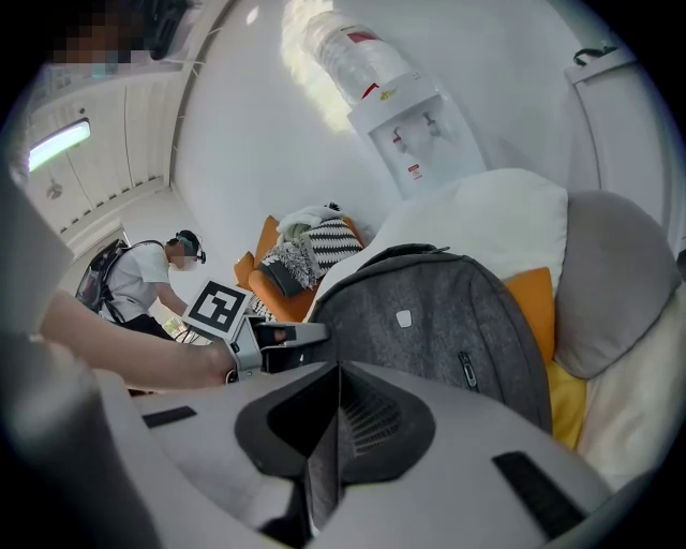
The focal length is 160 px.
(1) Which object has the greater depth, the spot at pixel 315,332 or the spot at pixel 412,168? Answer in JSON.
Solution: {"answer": "spot at pixel 412,168"}
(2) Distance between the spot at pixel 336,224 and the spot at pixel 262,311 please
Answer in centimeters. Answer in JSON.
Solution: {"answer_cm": 53.7}
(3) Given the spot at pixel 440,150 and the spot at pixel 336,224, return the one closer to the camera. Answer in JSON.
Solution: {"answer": "spot at pixel 440,150"}
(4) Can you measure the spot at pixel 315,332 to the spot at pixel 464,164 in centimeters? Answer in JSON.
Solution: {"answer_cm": 55.4}
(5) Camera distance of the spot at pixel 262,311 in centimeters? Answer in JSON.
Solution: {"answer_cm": 70.0}
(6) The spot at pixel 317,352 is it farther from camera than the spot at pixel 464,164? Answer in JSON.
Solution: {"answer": false}
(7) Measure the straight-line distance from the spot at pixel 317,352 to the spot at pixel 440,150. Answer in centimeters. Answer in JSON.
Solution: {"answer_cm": 57.4}
